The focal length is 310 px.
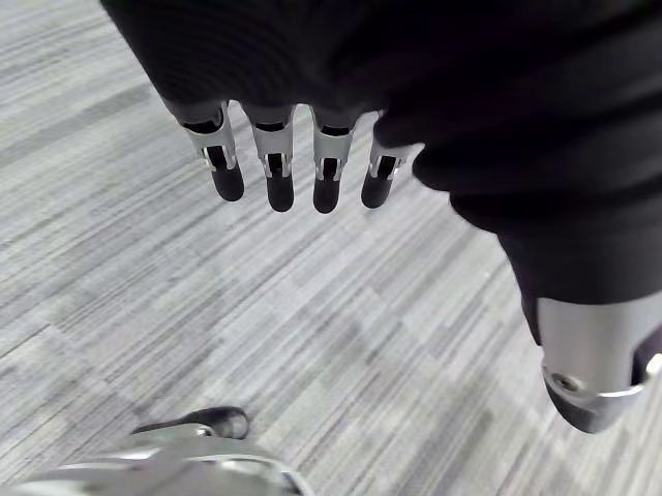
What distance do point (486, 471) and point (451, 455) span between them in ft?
0.28

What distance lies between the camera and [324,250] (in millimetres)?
642

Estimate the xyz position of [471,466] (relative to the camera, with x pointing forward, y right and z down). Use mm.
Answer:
(612, 257, 408)

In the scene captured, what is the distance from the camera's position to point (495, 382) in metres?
0.68

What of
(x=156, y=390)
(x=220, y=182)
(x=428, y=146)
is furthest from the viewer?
(x=156, y=390)

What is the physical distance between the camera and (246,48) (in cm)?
6.3

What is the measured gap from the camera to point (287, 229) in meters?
0.63

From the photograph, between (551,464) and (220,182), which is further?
(551,464)

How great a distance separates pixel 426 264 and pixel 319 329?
0.950ft

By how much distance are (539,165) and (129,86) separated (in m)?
0.76

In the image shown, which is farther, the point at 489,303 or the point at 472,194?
the point at 489,303

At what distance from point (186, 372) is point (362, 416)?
12.40 inches

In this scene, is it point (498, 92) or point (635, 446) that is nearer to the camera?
point (498, 92)

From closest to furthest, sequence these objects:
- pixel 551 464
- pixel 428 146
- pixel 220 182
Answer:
pixel 428 146 → pixel 220 182 → pixel 551 464

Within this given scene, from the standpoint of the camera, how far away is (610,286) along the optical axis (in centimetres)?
12.7

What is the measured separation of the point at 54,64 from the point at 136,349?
0.55 m

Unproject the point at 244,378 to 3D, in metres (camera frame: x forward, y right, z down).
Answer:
(0.534, -0.161, 0.207)

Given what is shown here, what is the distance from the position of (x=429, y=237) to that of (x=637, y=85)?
667 millimetres

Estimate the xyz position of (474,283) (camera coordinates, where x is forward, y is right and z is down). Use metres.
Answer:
(0.736, 0.316, 0.062)

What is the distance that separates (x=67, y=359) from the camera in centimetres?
47.0

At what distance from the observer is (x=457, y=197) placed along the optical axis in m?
0.13

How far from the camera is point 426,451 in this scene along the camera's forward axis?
594 millimetres

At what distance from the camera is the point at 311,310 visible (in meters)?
0.60
